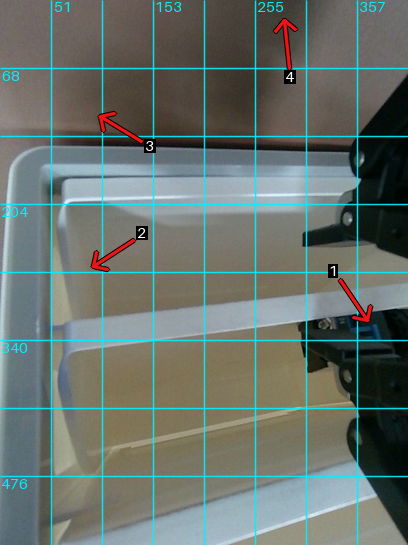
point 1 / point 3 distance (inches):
6.8
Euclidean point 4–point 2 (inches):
6.3
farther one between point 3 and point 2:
point 2
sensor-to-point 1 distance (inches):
7.2
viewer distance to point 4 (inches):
4.8
